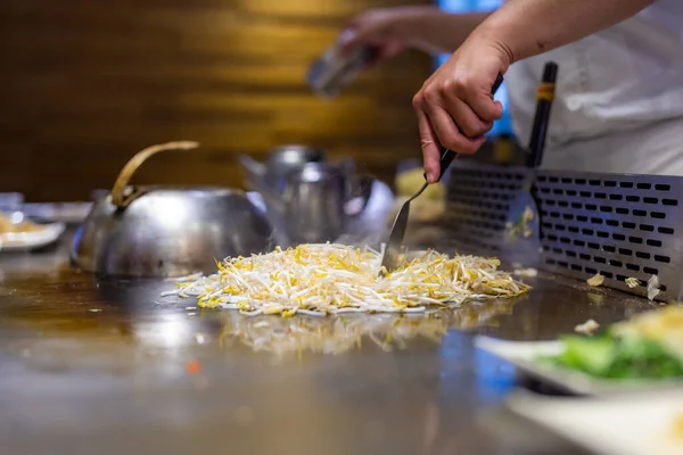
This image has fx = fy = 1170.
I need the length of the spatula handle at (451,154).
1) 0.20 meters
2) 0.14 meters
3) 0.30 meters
2

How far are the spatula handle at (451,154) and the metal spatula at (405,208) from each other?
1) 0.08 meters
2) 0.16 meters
1

